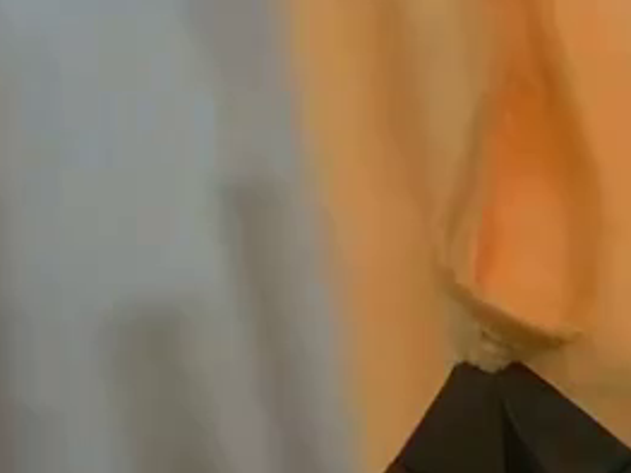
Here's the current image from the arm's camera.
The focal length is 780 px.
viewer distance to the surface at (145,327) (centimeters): 21.6
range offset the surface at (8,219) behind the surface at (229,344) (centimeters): 4.3
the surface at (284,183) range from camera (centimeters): 21.4
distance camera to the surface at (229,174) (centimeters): 22.2
